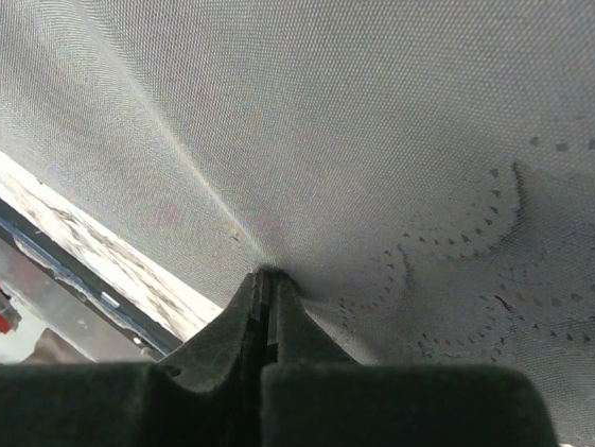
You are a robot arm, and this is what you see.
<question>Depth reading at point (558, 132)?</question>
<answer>around 2.5in</answer>
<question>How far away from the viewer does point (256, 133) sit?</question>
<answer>around 3.9in</answer>
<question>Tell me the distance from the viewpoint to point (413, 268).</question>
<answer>around 4.1in</answer>
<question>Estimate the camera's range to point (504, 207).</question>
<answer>around 3.1in</answer>
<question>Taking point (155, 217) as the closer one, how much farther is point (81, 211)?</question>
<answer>around 2.4in</answer>
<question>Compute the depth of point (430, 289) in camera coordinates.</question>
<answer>around 4.2in</answer>
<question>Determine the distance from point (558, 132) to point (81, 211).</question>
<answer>around 8.7in</answer>
